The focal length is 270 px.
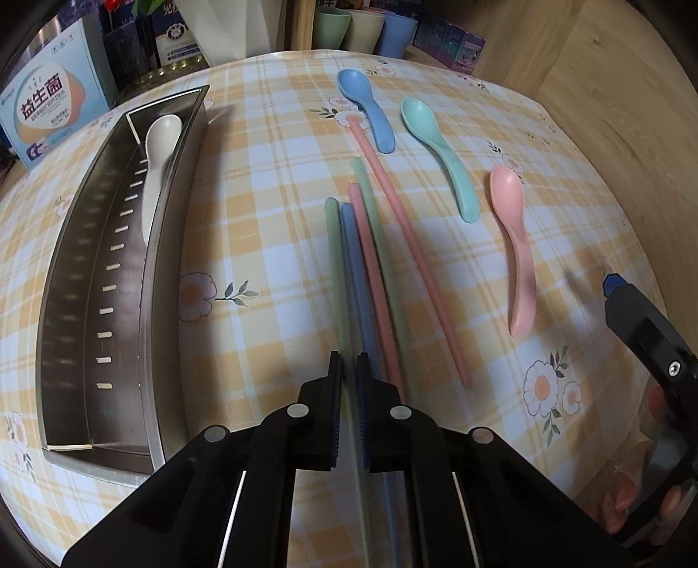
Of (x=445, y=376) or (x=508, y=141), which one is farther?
(x=508, y=141)

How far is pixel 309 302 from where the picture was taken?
14.2 centimetres

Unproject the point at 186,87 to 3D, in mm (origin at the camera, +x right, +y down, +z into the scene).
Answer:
(-214, -270, 230)

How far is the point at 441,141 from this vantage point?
0.201m

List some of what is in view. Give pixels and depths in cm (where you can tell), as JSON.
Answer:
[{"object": "blue chopstick", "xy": [354, 280], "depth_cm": 15.0}, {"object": "wooden panel", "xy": [611, 109]}, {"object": "steel tray", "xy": [170, 262], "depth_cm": 12.0}, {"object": "pale green chopstick", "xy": [335, 245], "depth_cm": 15.7}, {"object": "white-and-blue box", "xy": [48, 105]}, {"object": "cream spoon", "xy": [157, 166], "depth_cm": 14.8}]

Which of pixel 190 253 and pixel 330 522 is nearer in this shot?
pixel 330 522

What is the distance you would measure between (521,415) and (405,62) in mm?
493

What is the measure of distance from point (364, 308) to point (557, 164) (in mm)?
381

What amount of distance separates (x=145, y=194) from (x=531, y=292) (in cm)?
26.6

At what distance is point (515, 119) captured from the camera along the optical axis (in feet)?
1.004

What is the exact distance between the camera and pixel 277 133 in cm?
19.6

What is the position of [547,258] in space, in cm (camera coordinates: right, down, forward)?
(17.2, -2.8, 18.3)

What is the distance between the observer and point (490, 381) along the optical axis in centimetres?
13.6

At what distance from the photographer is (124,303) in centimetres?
12.4

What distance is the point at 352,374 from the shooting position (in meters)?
0.129

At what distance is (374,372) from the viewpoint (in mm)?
131

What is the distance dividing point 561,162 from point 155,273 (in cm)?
49.2

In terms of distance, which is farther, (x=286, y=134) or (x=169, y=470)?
(x=286, y=134)
